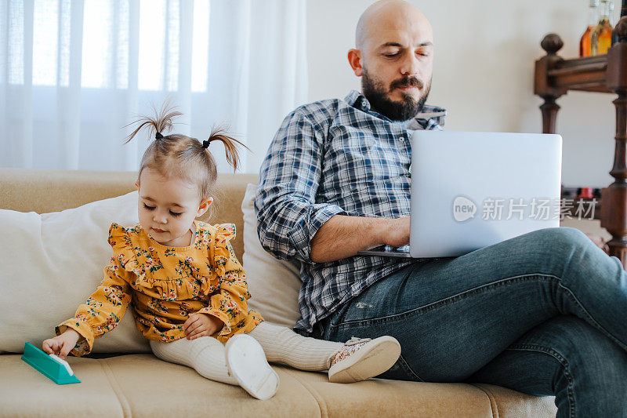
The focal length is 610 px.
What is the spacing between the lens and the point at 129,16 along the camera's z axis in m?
1.87

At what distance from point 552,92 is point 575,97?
27 cm

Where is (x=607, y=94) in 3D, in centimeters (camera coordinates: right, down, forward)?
(127, -49, 264)

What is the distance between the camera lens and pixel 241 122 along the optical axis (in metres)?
1.99

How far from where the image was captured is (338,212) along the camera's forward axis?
133 cm

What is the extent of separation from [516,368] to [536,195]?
0.33m

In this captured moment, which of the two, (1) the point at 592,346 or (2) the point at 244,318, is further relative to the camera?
(2) the point at 244,318

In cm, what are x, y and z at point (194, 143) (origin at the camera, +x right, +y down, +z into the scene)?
(-25, -13, 127)

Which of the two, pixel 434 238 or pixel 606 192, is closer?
pixel 434 238

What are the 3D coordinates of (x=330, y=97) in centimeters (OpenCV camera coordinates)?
(6, -40, 219)

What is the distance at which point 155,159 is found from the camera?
1.20 meters

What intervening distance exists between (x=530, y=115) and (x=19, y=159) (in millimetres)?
1885

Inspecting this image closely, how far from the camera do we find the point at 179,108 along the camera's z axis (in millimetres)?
1919

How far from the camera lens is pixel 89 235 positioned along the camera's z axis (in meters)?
1.34

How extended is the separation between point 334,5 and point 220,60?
0.47m

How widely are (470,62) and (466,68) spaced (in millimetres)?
29

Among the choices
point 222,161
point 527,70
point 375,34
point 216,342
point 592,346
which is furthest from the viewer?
point 527,70

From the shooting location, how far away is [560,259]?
1.02 m

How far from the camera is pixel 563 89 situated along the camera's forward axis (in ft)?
7.84

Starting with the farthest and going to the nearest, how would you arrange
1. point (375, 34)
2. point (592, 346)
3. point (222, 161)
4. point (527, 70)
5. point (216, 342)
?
point (527, 70) > point (222, 161) > point (375, 34) > point (216, 342) > point (592, 346)

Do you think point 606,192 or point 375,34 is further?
point 606,192

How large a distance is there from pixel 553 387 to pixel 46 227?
108cm

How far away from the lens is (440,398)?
3.60 ft
